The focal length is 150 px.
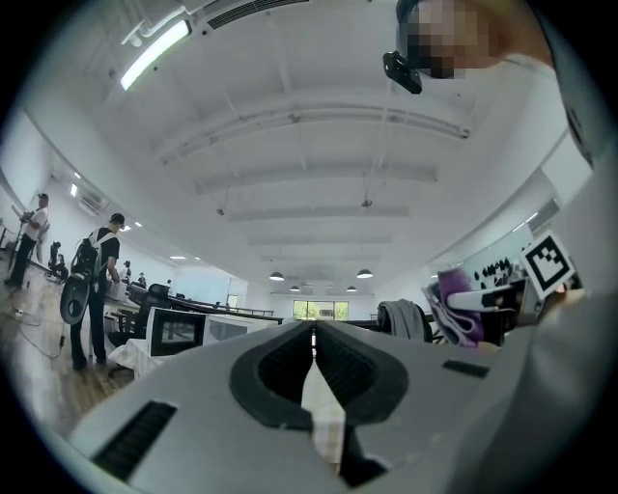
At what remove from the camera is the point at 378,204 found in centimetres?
334.5

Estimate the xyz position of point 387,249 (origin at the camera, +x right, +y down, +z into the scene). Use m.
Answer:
(2.843, 0.073, 4.935)

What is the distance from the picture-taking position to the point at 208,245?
3.82 meters

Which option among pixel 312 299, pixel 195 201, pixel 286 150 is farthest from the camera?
pixel 312 299

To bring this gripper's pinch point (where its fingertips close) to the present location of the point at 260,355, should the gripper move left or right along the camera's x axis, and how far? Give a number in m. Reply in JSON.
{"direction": "left", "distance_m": 0.032}

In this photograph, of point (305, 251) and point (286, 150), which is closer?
point (286, 150)

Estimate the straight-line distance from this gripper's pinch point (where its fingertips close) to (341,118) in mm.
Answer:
2403

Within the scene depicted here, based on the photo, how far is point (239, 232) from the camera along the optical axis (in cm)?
481.9

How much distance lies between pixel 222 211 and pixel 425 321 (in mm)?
3565

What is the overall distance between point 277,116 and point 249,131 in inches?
21.39

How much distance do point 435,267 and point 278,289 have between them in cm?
651.3

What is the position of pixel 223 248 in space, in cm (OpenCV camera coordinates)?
(-288.7, 3.4, 441.5)

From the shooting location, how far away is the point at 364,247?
4.94 meters

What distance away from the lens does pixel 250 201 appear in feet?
11.48

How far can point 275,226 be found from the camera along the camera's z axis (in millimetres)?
4401

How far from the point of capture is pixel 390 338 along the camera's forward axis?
0.07m

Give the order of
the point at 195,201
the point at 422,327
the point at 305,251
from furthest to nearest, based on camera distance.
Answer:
1. the point at 305,251
2. the point at 195,201
3. the point at 422,327

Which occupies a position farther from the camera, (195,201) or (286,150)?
(195,201)

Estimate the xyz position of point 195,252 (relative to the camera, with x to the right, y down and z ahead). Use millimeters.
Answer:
(-3195, 137, 3427)

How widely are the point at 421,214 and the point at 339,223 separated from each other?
7.646 ft

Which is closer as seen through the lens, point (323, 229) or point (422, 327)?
point (422, 327)

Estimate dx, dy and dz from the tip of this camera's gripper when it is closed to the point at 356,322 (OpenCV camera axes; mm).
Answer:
(394, 598, 1024)

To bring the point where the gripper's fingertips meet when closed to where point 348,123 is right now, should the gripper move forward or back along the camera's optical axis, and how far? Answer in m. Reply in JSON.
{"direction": "forward", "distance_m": 1.643}

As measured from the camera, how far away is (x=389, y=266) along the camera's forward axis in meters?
5.31

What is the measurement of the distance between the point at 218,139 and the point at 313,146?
5.246 feet

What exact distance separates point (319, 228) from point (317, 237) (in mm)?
527

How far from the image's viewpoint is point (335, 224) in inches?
162.04
